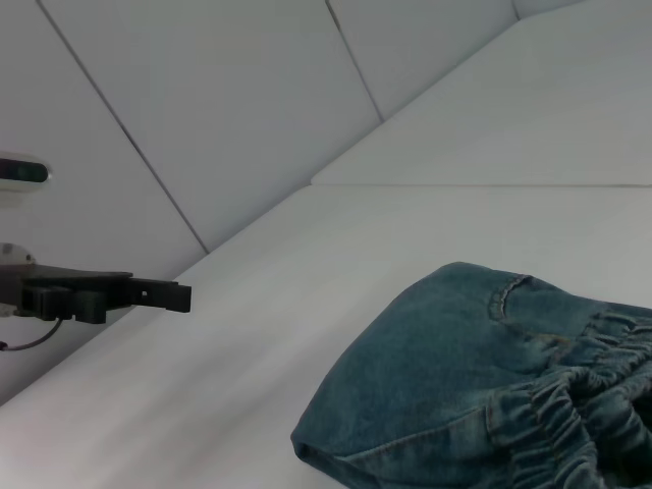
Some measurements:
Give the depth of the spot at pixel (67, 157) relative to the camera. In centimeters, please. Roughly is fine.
About 87 centimeters from the camera.
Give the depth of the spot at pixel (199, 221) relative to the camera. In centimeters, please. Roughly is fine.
About 98 centimeters from the camera.
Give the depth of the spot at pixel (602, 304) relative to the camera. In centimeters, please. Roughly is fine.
About 41 centimeters from the camera.
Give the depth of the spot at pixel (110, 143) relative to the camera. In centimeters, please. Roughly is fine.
About 90 centimeters from the camera.
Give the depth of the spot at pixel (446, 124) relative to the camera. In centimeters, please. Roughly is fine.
About 95 centimeters from the camera.
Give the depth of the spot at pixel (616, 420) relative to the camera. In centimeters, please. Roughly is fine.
About 31 centimeters from the camera.
